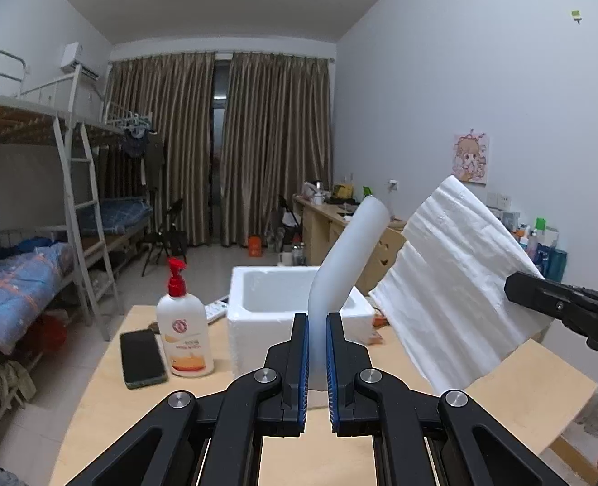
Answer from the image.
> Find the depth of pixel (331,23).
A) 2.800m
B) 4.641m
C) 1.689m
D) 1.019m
A)
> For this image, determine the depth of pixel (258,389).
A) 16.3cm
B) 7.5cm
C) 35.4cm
B)
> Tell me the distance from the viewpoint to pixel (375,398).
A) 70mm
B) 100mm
A)
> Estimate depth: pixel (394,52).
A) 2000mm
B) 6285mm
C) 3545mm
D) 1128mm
A)
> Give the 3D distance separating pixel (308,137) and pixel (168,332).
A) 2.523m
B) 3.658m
B)
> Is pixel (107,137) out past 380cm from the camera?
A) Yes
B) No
B)
